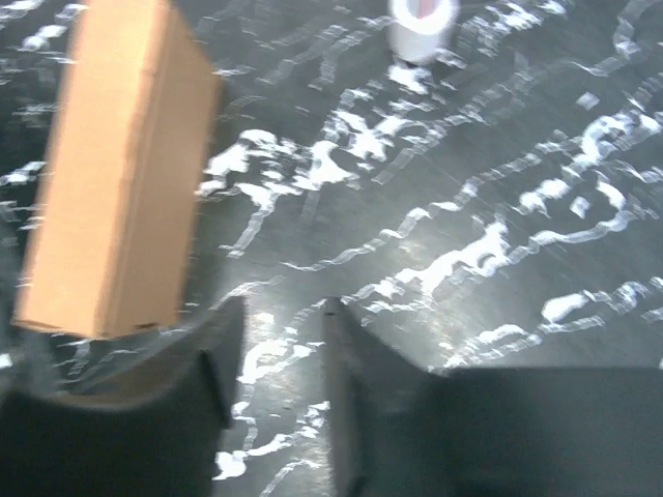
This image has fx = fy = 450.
In the comparison between the box at (113, 176) and the point at (589, 162), the closer to the camera is the box at (113, 176).
In the real scene, the point at (133, 464) and the box at (113, 176) are separated by 7.8 inches, point to point.
The point at (214, 402) is at a depth of 3.5 inches.
The z-distance from the camera to the point at (393, 233) is 11.9 inches.
The point at (226, 267) is at a depth of 12.2 inches.
Along the camera's viewing axis, the point at (208, 180) is 12.5 inches out.
Measured from the camera, the point at (268, 156) is 12.4 inches away.
The z-distance from the camera to the point at (133, 464) is 2.0 inches.
